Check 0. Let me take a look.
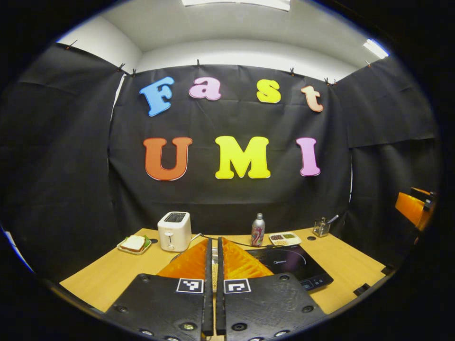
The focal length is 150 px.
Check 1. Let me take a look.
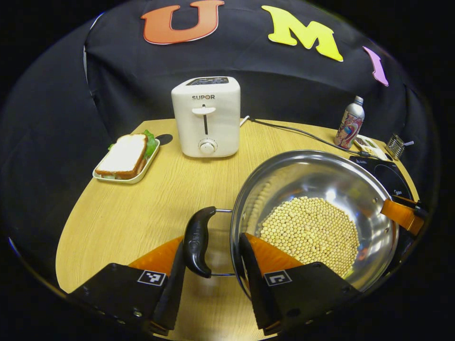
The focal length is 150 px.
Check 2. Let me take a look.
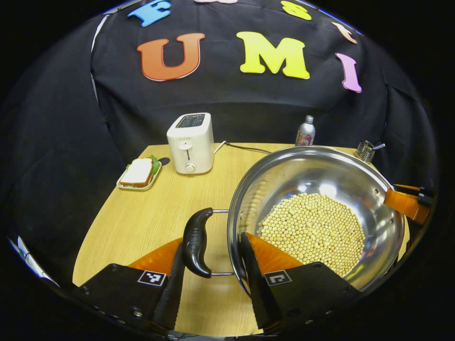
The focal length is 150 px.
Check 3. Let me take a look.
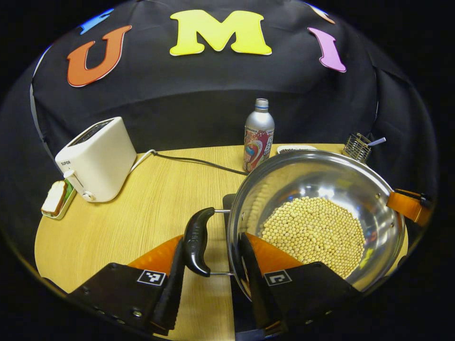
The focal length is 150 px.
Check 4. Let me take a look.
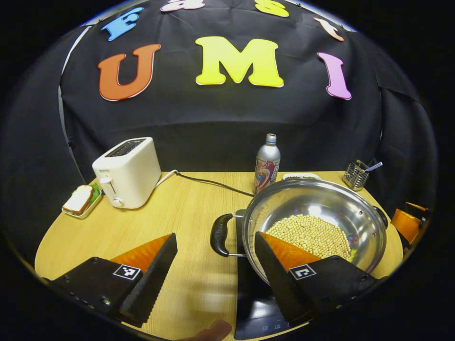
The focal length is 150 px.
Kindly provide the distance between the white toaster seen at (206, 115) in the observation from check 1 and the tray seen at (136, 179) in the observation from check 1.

6.7 inches

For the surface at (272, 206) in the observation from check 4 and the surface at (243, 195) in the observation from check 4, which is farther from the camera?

the surface at (243, 195) in the observation from check 4

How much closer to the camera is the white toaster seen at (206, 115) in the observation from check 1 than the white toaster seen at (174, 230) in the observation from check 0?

12.0 inches

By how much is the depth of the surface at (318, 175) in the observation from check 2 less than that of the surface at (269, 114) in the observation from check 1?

12.1 inches

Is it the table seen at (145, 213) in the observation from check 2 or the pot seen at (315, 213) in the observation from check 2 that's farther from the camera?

the table

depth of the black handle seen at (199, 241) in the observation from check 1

4.5 inches

